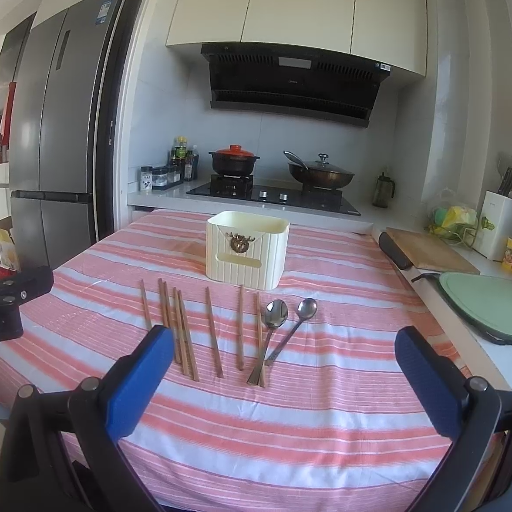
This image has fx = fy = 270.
I'm trying to tell which is farther from the camera, the larger spoon at pixel (274, 314) or the cream utensil holder at pixel (245, 245). Reply in plain English.
Answer:
For the larger spoon at pixel (274, 314) versus the cream utensil holder at pixel (245, 245), the deeper object is the cream utensil holder.
is the cream utensil holder at pixel (245, 245) thinner than 24 cm across
(Y/N)
Answer:
Y.
Where along the depth axis is the cutting board at pixel (427, 251), counting from the camera? Reply in plain English.
Answer:
The cutting board at pixel (427, 251) is at a depth of 69.1 cm.
How far back from the lens is the pink-and-white striped cloth at pixel (337, 432)? Reply in plain English.
Answer:
The camera depth at the pink-and-white striped cloth at pixel (337, 432) is 24.9 cm.
Taking depth into account, what's the distance between the larger spoon at pixel (274, 314) and the cutting board at pixel (427, 251)? Reply in plain English.
Answer:
The distance from the larger spoon at pixel (274, 314) to the cutting board at pixel (427, 251) is 50.3 cm.
